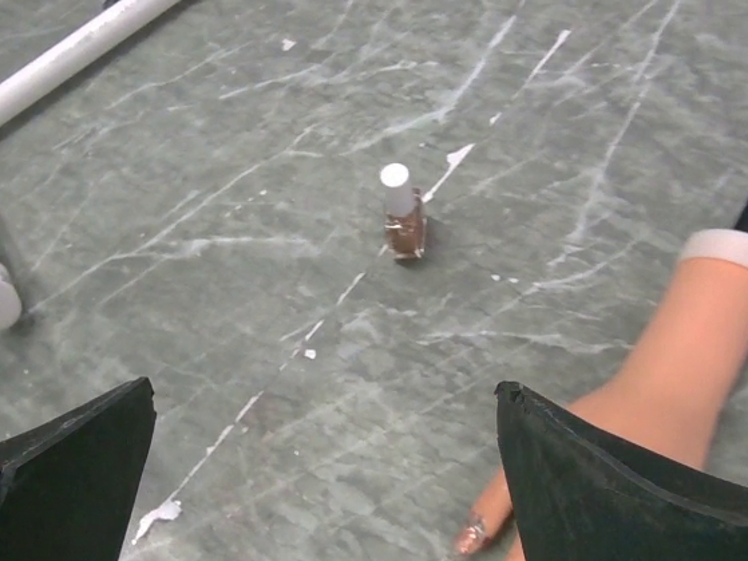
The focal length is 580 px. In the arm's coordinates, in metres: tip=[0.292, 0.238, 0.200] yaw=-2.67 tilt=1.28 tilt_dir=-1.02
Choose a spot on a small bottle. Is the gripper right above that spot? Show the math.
Small bottle: pixel (404, 226)
Going straight down, the gripper lands at: (416, 483)
Gap right in the picture: about 0.004 m
Gap up in the picture: about 0.140 m
Picture right, in the arm's axes = (cos(yaw), sin(yaw)) = (cos(-2.67), sin(-2.67)) = (-0.891, -0.454)
Picture up, in the arm's axes = (-sin(yaw), cos(yaw)) = (0.454, -0.891)
Move = gap right * picture right + gap up * picture up = 0.004 * (-0.891, -0.454) + 0.140 * (0.454, -0.891) = (0.060, -0.127) m
Goal = tip + move = (0.292, 0.238) + (0.060, -0.127) = (0.352, 0.111) m
Length of the move = sqrt(0.060^2 + (-0.127)^2) = 0.140 m
Lined up (within 0.02 m)? 0.140 >= 0.02, so no
